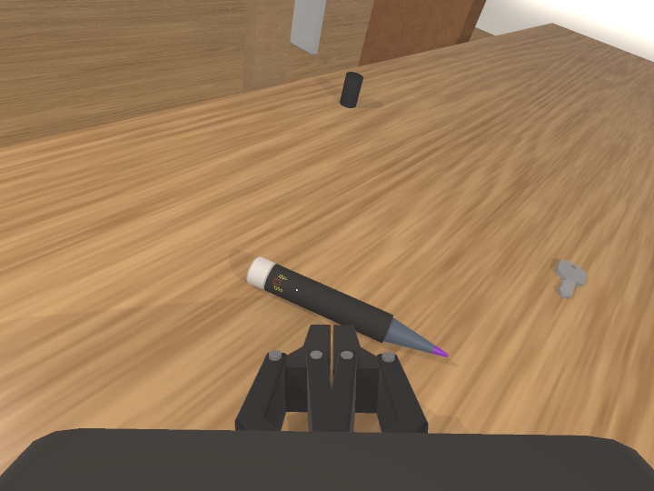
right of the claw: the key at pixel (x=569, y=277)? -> yes
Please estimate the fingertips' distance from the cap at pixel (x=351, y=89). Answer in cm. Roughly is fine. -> 27
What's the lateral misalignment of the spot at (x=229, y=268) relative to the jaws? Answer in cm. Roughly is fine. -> 5 left
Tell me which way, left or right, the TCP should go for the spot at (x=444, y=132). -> right
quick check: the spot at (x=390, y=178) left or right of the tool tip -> right
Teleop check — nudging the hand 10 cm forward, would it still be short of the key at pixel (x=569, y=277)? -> no
